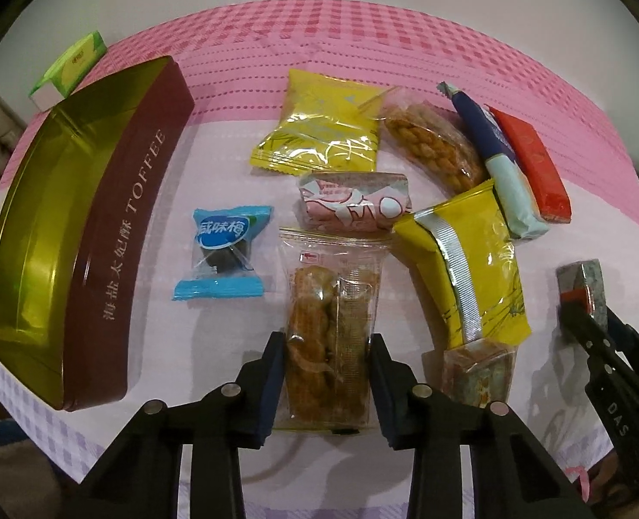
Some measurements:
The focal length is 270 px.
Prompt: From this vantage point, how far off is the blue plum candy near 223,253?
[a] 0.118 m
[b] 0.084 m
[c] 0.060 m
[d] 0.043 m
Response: [a]

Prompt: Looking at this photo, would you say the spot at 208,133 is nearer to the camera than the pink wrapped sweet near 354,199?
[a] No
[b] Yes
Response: [a]

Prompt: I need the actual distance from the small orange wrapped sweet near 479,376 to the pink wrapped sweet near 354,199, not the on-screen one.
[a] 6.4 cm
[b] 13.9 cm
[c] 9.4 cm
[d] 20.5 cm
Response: [c]

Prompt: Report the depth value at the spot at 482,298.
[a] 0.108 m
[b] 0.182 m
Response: [a]

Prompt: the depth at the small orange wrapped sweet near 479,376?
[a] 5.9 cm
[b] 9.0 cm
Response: [b]

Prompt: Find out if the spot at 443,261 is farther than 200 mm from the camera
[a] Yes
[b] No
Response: [b]

